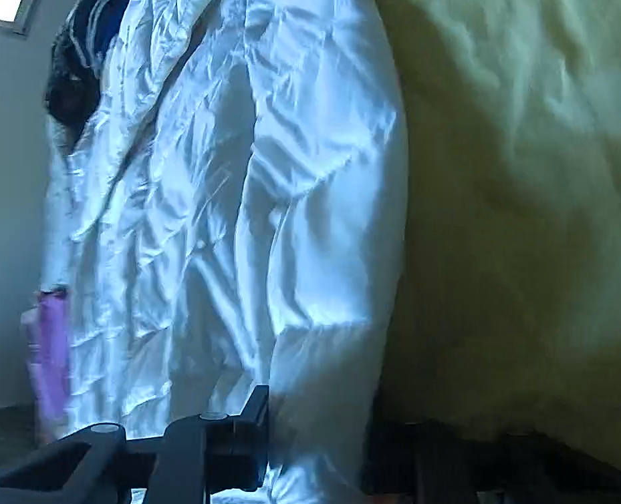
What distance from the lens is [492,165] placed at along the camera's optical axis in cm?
12.1

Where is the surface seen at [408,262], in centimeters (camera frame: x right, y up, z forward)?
(2.8, -0.3, 14.1)

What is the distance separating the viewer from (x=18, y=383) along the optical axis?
2143mm

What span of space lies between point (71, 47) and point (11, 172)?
1.26 m

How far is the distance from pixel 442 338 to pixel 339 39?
0.10 metres

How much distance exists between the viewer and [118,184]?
0.47m

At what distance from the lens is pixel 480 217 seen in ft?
0.40

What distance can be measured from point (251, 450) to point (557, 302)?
0.07 m

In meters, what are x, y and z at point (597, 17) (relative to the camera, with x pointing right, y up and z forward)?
(0.070, 0.059, 0.097)

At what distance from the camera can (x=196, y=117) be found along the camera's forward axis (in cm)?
28.4

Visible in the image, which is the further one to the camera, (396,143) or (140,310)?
(140,310)

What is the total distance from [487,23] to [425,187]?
54mm

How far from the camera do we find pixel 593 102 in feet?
0.32

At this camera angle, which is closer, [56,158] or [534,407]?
[534,407]

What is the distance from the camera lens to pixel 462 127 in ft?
0.43

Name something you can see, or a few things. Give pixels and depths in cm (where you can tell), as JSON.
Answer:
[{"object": "quilt", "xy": [619, 135], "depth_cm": 9.1}, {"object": "jacket", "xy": [252, 167]}]

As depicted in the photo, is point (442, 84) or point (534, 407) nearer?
point (534, 407)

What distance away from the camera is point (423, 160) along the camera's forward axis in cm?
13.8
